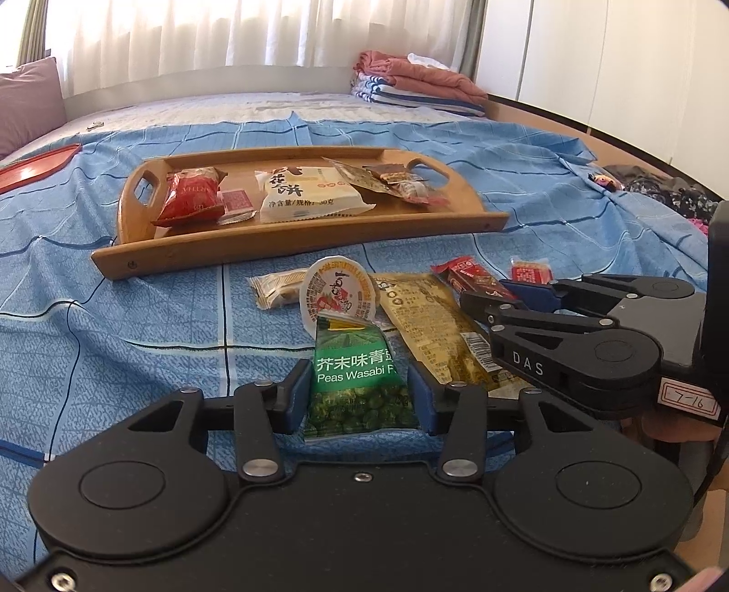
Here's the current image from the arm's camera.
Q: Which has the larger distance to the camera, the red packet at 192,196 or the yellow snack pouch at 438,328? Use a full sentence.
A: Out of the red packet at 192,196 and the yellow snack pouch at 438,328, the one further from the camera is the red packet.
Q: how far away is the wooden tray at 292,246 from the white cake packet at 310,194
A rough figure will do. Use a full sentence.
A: The white cake packet at 310,194 and the wooden tray at 292,246 sit about 6 cm from each other.
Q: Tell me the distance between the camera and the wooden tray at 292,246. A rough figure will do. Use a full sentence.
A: Along the camera's viewing axis, the wooden tray at 292,246 is 25 cm out.
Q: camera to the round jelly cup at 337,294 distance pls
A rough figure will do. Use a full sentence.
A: The round jelly cup at 337,294 sits 18 cm from the camera.
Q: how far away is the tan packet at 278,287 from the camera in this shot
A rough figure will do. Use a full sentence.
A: From where the picture was taken, the tan packet at 278,287 is about 20 cm away.
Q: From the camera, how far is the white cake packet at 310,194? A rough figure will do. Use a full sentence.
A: From the lens, the white cake packet at 310,194 is about 28 cm away.
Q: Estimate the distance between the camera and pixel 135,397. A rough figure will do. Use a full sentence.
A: From the lens, pixel 135,397 is about 13 cm away.
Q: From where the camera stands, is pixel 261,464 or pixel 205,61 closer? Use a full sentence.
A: Comparing pixel 261,464 and pixel 205,61, the smaller distance from the camera belongs to pixel 261,464.
